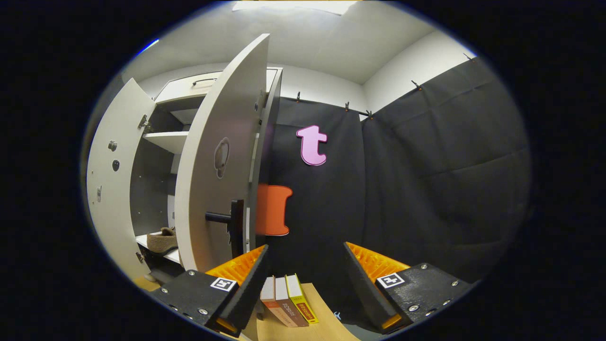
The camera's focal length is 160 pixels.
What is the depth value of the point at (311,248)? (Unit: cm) The depth of the point at (311,248) is 73.0 cm.
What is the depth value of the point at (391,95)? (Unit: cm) The depth of the point at (391,95) is 116.0 cm.
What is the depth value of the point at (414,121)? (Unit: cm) The depth of the point at (414,121) is 60.3 cm.
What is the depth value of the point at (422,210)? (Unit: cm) The depth of the point at (422,210) is 51.7 cm.
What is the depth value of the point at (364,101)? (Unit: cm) The depth of the point at (364,101) is 159.4 cm.
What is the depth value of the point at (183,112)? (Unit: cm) The depth of the point at (183,112) is 43.8 cm.
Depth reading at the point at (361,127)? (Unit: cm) In this image, the depth of the point at (361,127) is roughly 97.6 cm.
